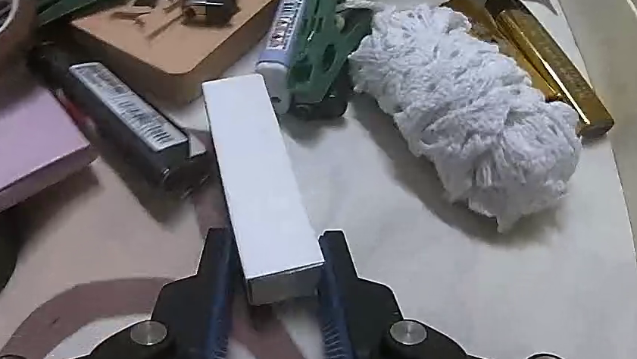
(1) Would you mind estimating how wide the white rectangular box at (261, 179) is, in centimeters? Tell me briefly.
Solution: Roughly 1.9 centimetres.
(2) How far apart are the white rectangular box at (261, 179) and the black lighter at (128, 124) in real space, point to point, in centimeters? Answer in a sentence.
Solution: My estimate is 4.5 centimetres.
